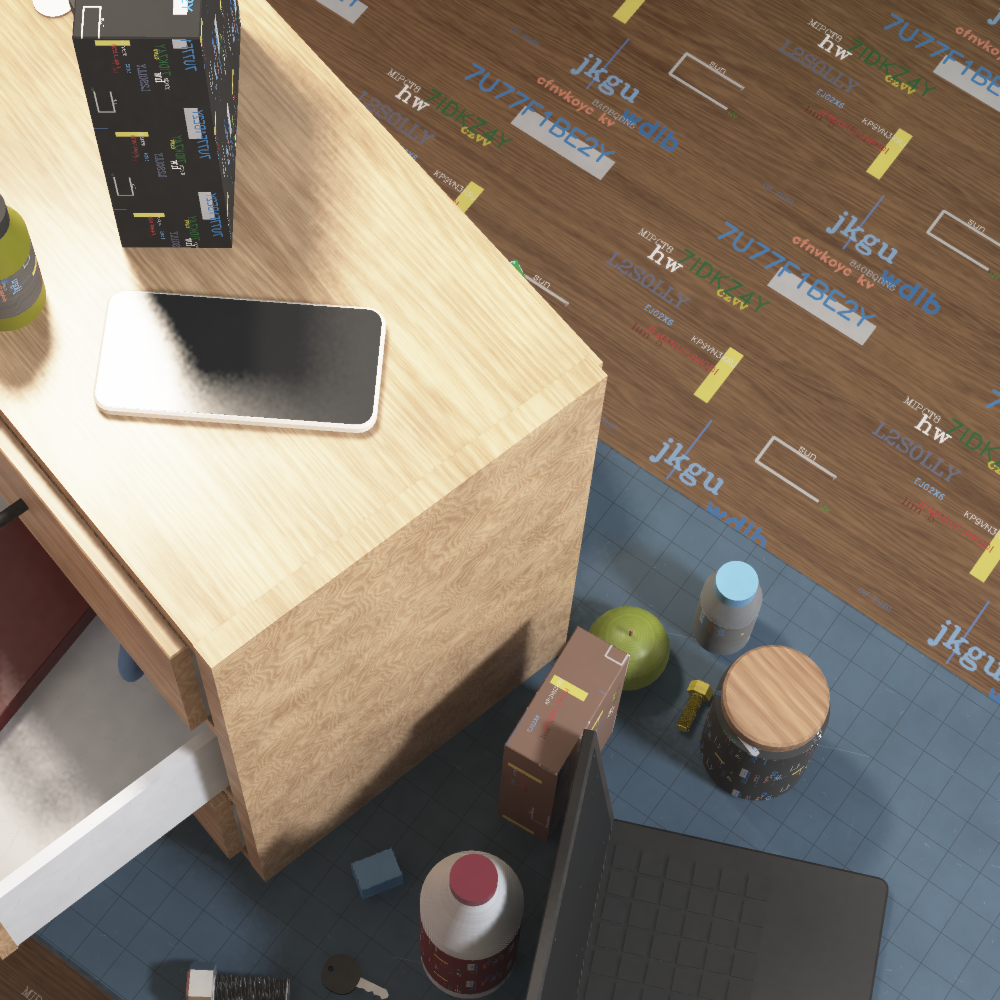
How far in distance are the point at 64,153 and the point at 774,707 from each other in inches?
23.45

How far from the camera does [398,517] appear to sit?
127.6cm

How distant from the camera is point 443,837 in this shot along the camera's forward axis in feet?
5.47

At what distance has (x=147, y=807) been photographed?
4.703 feet

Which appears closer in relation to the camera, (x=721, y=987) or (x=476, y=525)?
(x=476, y=525)

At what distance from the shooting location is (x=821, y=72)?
2.93m

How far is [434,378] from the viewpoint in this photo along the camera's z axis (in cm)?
131.1

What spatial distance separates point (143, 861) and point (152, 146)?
0.61 metres

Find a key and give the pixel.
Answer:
(347, 977)

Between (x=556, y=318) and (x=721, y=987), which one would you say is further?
(x=721, y=987)

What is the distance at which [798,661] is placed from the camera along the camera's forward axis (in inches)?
62.85

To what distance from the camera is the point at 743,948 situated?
162.9cm

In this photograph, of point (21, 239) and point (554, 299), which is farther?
point (554, 299)

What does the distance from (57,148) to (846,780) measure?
727mm

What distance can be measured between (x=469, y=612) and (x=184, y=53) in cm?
45.6

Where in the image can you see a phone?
[240, 361]

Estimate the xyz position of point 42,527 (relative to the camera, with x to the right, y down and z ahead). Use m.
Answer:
(-0.265, 0.016, 1.361)

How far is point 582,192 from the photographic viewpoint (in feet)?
9.36

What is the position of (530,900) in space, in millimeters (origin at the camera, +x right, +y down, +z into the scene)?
(21, 281, 1651)
